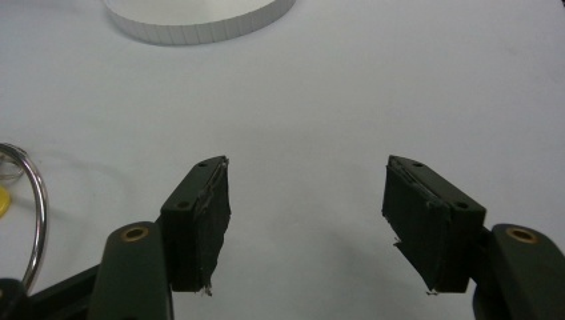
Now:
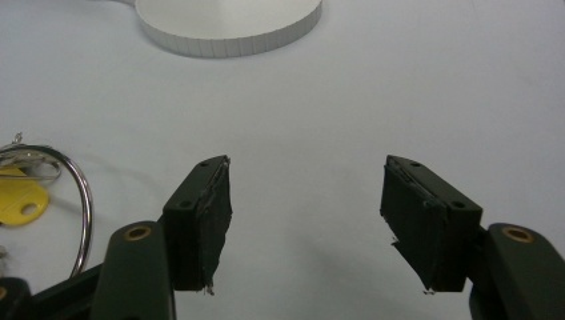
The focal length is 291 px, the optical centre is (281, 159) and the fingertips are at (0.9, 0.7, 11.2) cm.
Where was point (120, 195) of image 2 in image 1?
[87, 191]
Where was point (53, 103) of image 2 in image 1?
[16, 99]
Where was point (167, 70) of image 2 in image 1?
[137, 60]
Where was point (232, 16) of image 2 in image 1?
[203, 1]
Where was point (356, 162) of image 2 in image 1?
[343, 153]
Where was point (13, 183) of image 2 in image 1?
out of view
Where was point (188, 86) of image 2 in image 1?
[160, 75]
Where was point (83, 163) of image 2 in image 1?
[47, 160]
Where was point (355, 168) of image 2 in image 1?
[342, 159]
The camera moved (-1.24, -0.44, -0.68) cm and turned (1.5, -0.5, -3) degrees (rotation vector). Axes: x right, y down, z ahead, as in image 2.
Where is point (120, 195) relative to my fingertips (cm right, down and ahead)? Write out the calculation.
In image 1: (87, 191)
Lens distortion: small
With the camera's turn undone = (87, 191) rotated by (-1.5, 0.5, 3) degrees = (89, 188)
Disparity in x = 89 - 120 = -31 px
Pixels from centre = 89 - 281 = -192 px
Depth = (focal length × move right - pixels from centre × move ahead) / disparity = (291 × (-1.24) - (-192) × (-0.68)) / (-31) = (-360.84 - 130.56) / (-31) = -491.4 / (-31) = 15.9 cm
Right of the camera = (x - centre x) × depth / focal length = (120 - 281) × 15.9 / 291 = -8.8 cm
Down from the camera = (y - centre y) × depth / focal length = (195 - 159) × 15.9 / 291 = 2.0 cm
From the fingertips = (right, down, depth) - fingertips = (-8.8, 2.0, 15.9) - (0.9, 0.7, 11.2) = (-9.7, 1.3, 4.7) cm
Between the fingers? no
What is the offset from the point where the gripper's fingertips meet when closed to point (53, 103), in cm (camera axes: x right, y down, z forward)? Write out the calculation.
In image 1: (16, 99)
Lens distortion: small
With the camera's turn undone = (16, 99) rotated by (-1.5, 0.5, 3) degrees = (25, 94)
Disparity in x = 25 - 53 = -28 px
Pixels from centre = 25 - 281 = -256 px
Depth = (focal length × move right - pixels from centre × move ahead) / disparity = (291 × (-1.24) - (-256) × (-0.68)) / (-28) = (-360.84 - 174.08) / (-28) = -534.92 / (-28) = 19.1 cm
Right of the camera ≈ -15.2 cm
Down from the camera ≈ -3.7 cm
From the fingertips = (right, down, depth) - fingertips = (-15.2, -3.7, 19.1) - (0.9, 0.7, 11.2) = (-16.1, -4.4, 7.9) cm
Between the fingers? no
